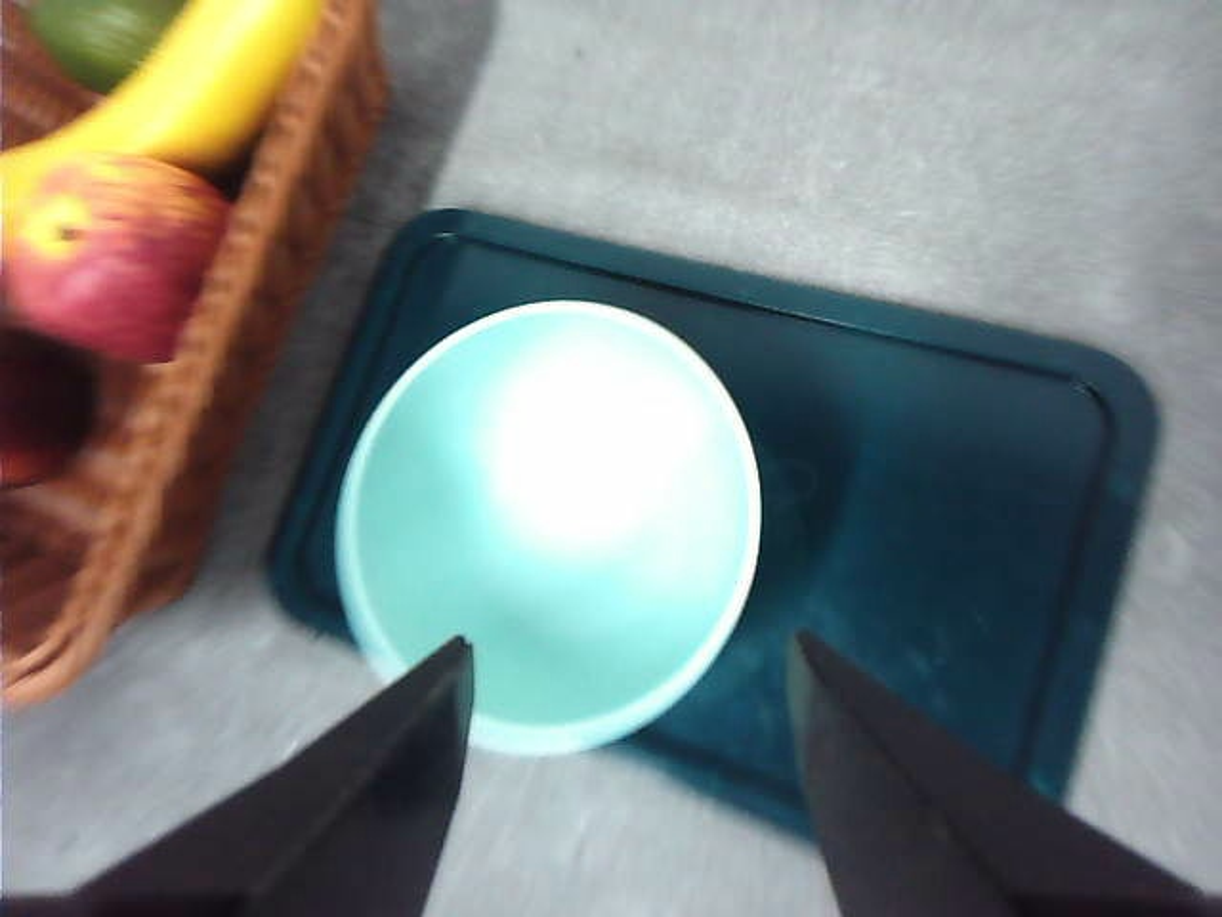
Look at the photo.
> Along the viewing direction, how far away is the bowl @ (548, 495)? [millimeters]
296 mm
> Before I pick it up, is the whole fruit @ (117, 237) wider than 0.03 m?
yes
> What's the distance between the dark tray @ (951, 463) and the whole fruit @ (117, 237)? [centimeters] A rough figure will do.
27 cm
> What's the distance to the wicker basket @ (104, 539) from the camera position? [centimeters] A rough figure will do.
27 cm
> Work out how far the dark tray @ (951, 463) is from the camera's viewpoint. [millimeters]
264 mm
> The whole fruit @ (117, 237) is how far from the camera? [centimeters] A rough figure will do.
28 cm
